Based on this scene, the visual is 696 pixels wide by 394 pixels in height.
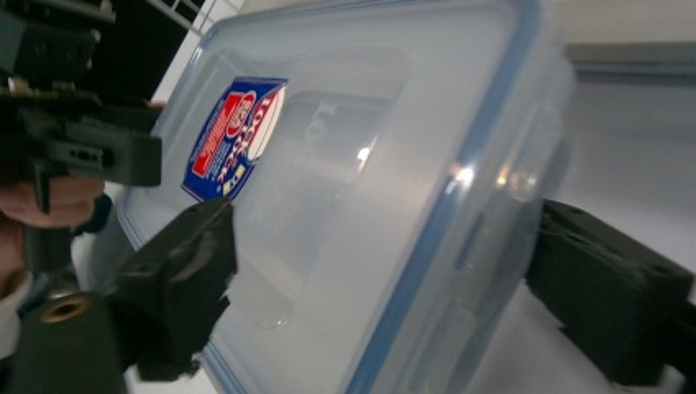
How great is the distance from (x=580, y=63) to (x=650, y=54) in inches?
0.81

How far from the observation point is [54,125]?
0.163 meters

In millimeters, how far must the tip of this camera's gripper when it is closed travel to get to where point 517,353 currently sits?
63

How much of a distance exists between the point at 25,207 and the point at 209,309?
0.613 feet

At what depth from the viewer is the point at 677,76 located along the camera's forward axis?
0.110m

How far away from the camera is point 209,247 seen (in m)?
0.076

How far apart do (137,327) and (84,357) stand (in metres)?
0.013

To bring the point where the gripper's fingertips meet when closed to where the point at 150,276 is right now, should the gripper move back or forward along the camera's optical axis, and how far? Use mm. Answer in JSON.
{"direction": "back", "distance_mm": 51}

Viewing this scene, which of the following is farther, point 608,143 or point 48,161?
point 48,161

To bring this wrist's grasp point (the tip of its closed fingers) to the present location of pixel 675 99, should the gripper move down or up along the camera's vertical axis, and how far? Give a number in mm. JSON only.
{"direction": "up", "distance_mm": 36}

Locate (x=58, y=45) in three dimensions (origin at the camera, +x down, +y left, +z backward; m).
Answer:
(-0.079, 0.150, -0.184)

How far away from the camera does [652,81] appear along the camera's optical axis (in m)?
0.113

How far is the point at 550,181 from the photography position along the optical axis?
0.405ft

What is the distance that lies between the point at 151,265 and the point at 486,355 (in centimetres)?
10.6

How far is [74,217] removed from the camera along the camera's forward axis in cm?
21.2

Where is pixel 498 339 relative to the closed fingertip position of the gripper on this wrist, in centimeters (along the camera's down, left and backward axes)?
(4.1, -4.1, -0.5)

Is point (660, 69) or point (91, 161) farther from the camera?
point (91, 161)

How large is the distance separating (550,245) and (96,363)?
83mm

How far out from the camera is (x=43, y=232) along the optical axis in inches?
8.21

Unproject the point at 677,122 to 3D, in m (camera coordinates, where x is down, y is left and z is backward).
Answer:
(-0.022, -0.099, -0.106)

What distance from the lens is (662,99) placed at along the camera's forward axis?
0.362 feet

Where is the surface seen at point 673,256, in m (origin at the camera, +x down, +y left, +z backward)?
(0.016, -0.089, -0.097)

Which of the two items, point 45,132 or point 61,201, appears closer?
point 45,132

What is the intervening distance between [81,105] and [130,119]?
2.8 centimetres

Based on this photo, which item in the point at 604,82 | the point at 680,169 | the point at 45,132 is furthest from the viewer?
the point at 45,132

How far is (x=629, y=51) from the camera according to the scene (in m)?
0.112

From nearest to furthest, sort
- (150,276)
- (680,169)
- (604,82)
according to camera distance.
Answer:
(150,276), (680,169), (604,82)
